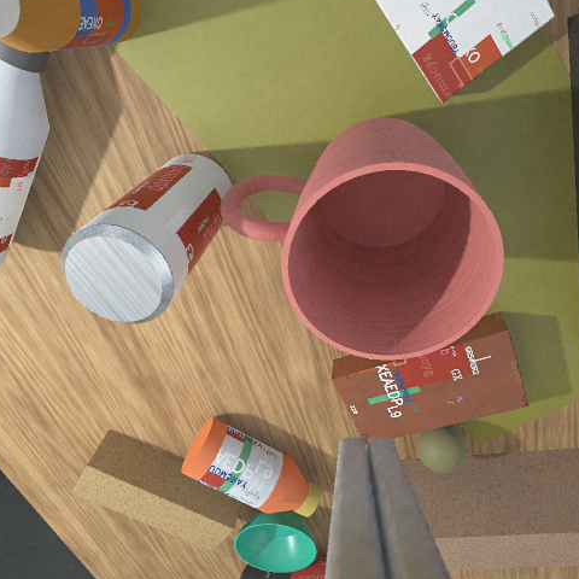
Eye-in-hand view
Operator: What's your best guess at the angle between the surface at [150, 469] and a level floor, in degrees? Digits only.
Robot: 90
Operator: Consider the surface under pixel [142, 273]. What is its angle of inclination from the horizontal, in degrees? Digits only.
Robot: 0
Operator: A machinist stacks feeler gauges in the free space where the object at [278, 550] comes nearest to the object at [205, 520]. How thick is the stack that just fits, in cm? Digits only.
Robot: 1.1
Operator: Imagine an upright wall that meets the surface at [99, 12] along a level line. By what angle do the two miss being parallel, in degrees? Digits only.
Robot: 0
